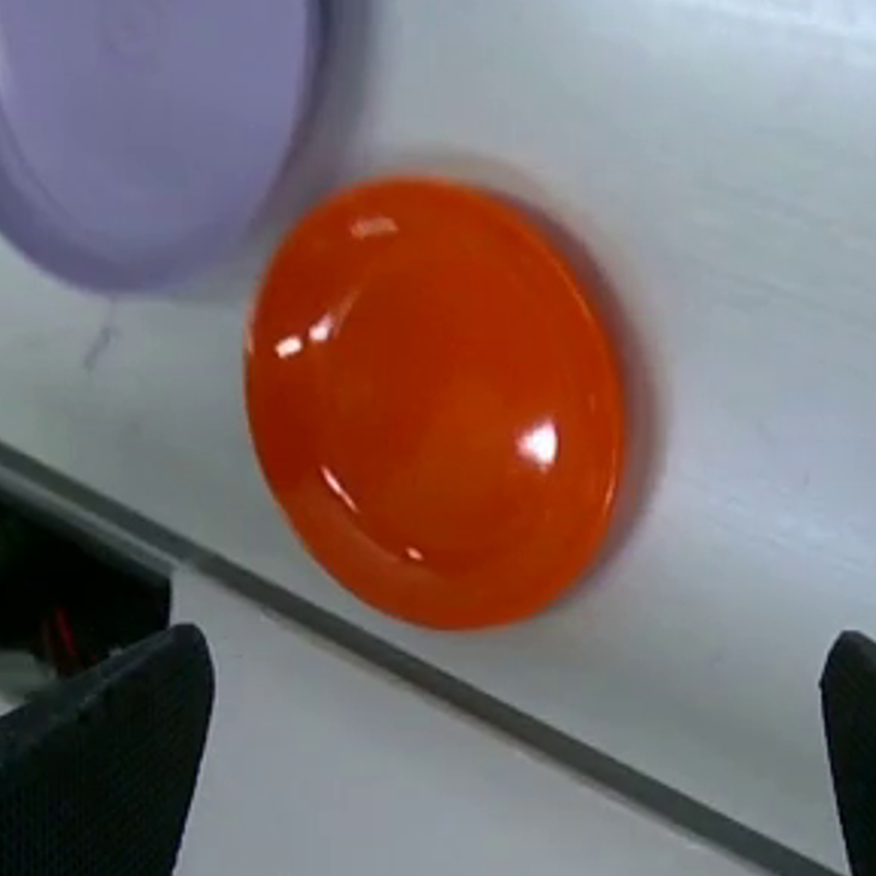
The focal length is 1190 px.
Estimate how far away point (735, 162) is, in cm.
33.4
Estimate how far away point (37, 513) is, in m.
0.522
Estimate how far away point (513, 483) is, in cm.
38.9
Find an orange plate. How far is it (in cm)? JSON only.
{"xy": [428, 356], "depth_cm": 39.4}
